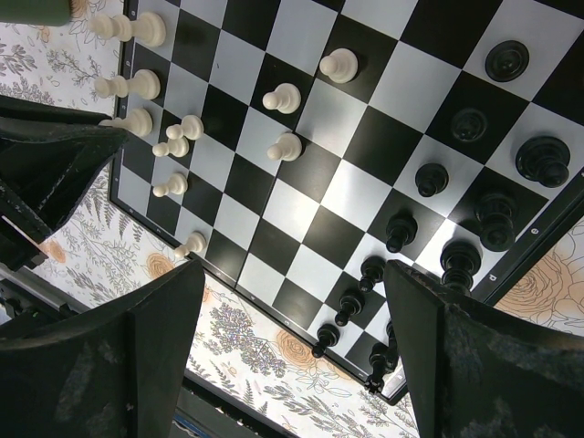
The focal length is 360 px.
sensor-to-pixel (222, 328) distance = 329 mm
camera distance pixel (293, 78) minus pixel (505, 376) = 131 mm
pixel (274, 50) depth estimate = 193 mm
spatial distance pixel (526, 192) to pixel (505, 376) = 128 mm
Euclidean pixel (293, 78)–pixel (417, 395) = 161 mm
